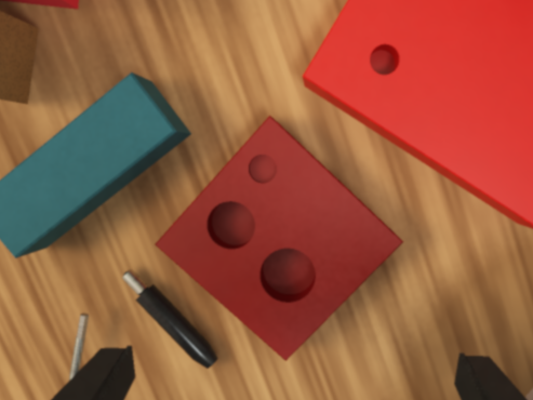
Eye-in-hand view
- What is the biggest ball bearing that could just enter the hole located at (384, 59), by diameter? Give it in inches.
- 0.4in
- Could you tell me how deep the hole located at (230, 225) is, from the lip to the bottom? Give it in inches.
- 0.4in
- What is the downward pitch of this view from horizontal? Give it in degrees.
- 82°
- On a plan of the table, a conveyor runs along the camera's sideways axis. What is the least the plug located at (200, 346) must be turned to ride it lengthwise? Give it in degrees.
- 48°
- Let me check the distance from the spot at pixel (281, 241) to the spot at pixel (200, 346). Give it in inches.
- 2.3in
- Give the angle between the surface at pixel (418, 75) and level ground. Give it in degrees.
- 0°
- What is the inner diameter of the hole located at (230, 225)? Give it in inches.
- 0.7in
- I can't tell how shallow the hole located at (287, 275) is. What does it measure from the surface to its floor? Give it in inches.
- 0.5in
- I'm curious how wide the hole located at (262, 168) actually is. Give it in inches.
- 0.4in
